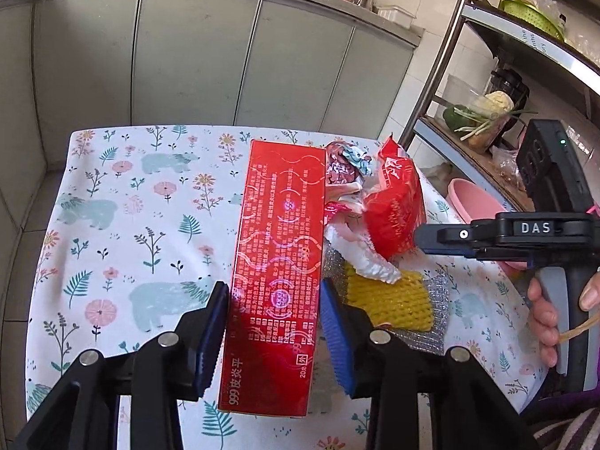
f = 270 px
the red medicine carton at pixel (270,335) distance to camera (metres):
0.112
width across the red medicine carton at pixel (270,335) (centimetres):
3.9
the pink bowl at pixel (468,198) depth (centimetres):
47.2
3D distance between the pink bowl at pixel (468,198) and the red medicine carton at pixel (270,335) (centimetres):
55.3
